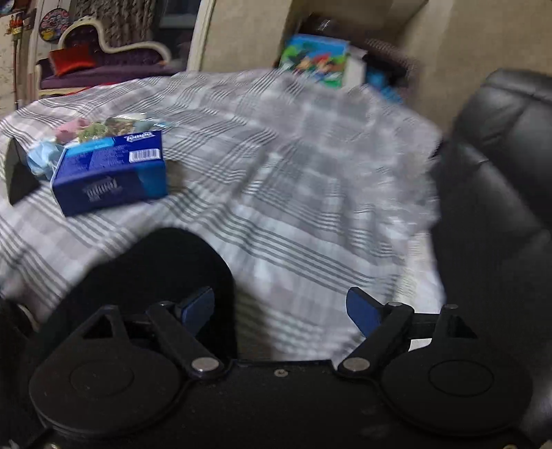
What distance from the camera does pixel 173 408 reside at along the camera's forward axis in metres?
0.039

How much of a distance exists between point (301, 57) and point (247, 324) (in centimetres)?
97.0

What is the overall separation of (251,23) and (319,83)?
400 millimetres

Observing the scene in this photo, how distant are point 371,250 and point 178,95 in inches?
26.19

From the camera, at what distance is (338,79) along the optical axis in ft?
2.767

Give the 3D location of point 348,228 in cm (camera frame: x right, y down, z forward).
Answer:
(9.3, 0.1, 35.6)

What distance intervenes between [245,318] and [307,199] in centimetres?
20.8

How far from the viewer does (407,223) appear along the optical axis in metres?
0.413

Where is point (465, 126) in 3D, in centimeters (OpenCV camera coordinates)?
(48.4, -26.7, 51.6)

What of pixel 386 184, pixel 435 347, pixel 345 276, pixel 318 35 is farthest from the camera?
pixel 318 35

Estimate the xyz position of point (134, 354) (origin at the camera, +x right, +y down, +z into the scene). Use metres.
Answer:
(-0.038, 0.033, 0.053)

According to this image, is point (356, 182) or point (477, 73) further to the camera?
point (477, 73)

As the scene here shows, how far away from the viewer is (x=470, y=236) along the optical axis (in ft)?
1.124

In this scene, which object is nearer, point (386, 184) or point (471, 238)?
point (471, 238)

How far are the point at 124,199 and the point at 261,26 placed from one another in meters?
0.897

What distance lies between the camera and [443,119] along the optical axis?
2.521ft

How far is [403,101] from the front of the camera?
0.924m

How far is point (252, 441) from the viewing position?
0.034m

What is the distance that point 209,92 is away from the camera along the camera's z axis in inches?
25.27

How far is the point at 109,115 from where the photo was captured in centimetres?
49.1

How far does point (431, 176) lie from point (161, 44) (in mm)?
2117

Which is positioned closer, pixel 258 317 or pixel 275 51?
pixel 258 317

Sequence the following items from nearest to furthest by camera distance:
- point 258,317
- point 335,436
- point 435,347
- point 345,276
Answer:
point 335,436
point 435,347
point 258,317
point 345,276
